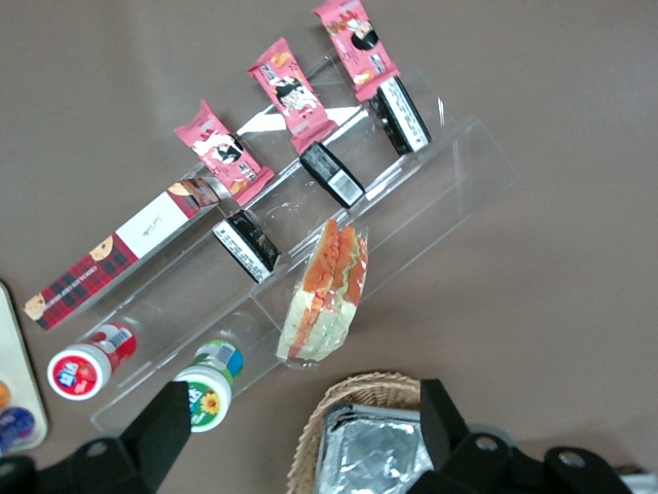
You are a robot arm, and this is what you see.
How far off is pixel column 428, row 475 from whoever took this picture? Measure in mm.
77

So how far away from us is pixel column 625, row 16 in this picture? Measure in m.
0.512

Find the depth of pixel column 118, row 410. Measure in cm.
59.0

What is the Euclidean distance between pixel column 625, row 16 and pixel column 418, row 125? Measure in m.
0.365

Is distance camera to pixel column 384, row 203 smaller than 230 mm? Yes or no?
no

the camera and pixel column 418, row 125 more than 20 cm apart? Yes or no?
yes

